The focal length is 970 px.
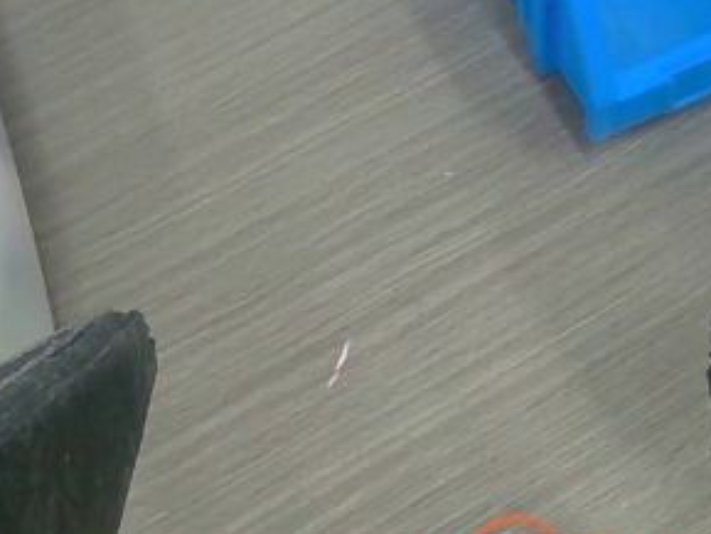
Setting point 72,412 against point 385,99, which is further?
point 385,99

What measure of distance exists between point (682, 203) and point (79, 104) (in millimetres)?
334

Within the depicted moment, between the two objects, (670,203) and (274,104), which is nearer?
(670,203)

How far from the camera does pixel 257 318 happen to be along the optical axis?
485 millimetres

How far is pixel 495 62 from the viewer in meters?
0.52

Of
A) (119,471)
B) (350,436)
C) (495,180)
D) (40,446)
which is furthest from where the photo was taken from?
(495,180)

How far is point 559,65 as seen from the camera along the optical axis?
1.593ft

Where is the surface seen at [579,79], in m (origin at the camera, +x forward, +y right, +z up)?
(0.449, 0.107, 0.089)

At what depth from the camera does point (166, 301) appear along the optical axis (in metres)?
0.50

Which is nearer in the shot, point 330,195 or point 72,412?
point 72,412

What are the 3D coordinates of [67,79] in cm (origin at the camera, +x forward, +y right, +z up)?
(56.3, -16.3, 10.7)

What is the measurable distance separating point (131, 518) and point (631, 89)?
0.30 metres

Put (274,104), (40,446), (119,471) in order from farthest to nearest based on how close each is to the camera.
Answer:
(274,104)
(119,471)
(40,446)

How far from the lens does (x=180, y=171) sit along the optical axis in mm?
526

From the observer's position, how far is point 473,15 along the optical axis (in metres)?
0.53

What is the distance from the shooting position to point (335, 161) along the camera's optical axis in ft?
1.68

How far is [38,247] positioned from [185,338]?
100 millimetres

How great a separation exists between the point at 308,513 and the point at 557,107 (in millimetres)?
239

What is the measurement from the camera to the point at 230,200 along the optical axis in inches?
20.21

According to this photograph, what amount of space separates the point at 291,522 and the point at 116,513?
31.3 centimetres

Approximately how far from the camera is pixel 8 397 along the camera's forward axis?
0.364 feet

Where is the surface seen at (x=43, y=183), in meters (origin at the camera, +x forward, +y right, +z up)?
(0.537, -0.167, 0.046)

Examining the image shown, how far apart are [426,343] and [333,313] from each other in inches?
1.93
